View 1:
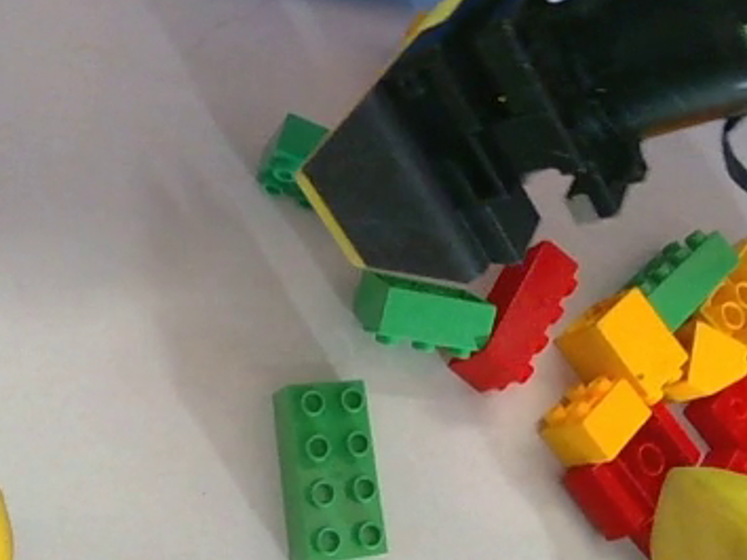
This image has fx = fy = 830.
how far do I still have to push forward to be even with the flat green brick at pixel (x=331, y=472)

16.1 cm.

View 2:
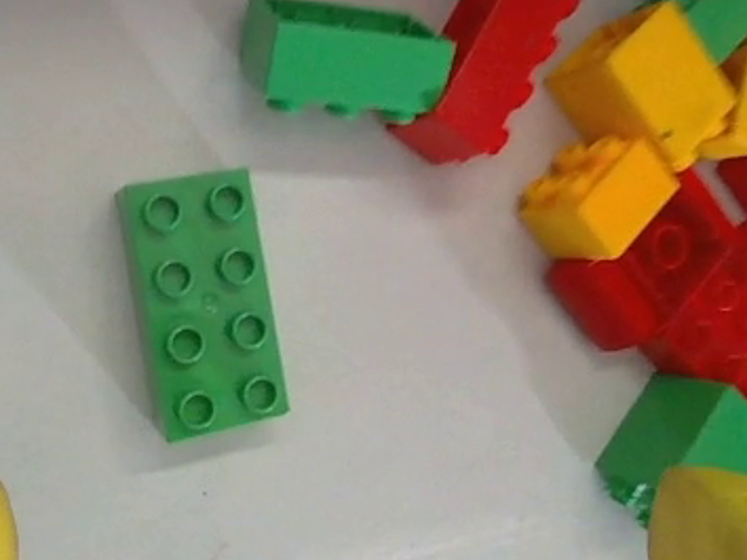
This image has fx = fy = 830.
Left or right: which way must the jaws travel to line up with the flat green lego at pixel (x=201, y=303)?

Left.

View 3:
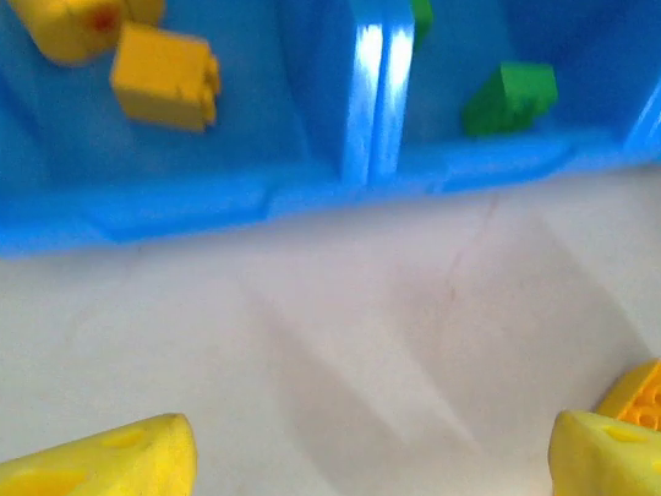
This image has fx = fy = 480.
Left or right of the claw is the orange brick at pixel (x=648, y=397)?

Right.

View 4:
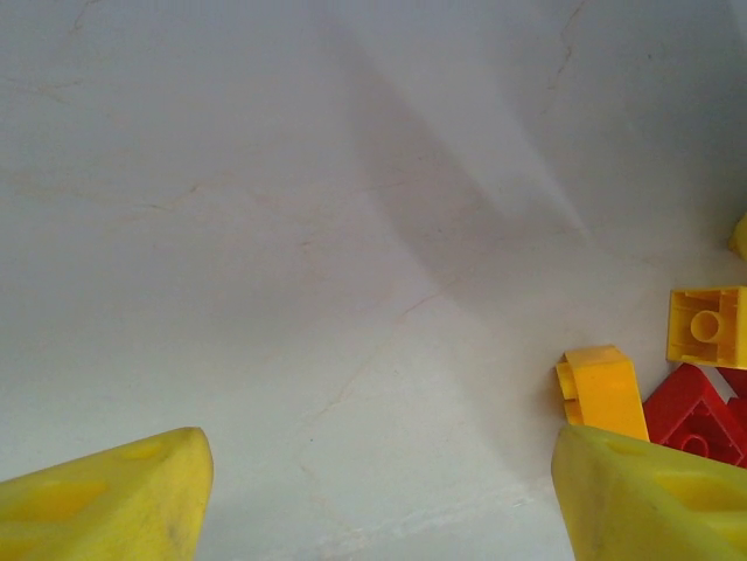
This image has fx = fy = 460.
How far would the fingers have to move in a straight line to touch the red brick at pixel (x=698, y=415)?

14.9 cm.

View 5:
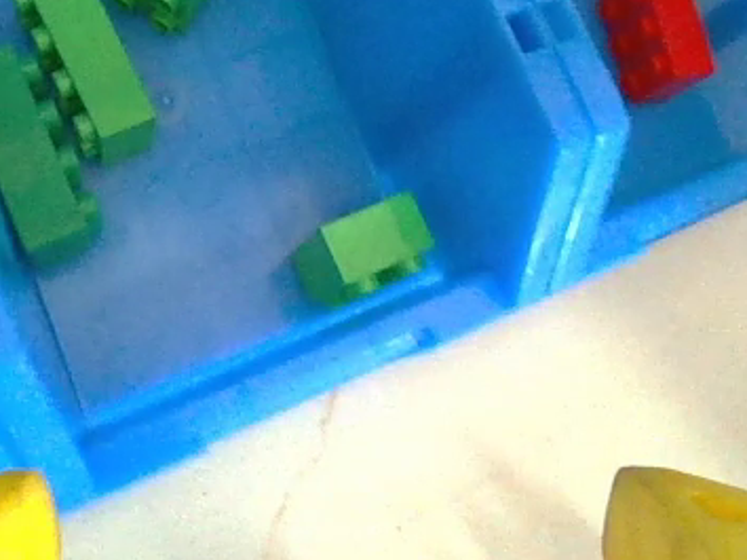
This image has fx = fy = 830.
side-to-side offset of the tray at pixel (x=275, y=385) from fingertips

1.4 cm to the left.

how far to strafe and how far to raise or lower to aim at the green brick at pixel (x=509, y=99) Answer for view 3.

7.2 cm to the right, then 3.9 cm up.

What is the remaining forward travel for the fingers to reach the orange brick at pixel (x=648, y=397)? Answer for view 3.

13.4 cm.

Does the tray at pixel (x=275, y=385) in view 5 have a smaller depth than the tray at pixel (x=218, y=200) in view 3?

No.

